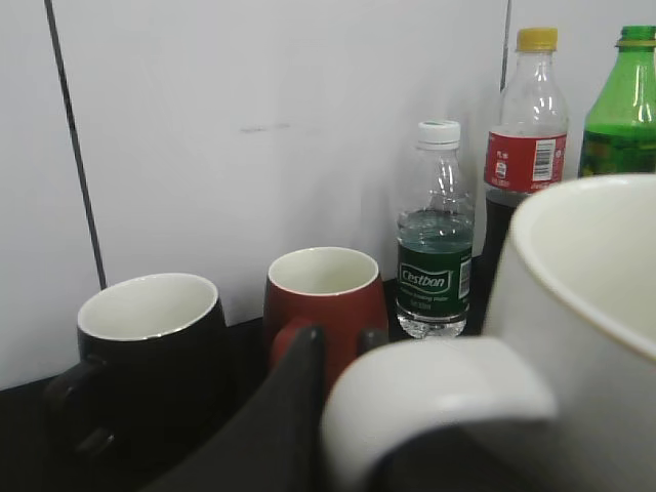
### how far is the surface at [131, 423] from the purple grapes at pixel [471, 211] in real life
no purple grapes in this image

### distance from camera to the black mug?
25.1 centimeters

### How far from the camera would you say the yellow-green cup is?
not found

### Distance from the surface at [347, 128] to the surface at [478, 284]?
17.3 centimeters

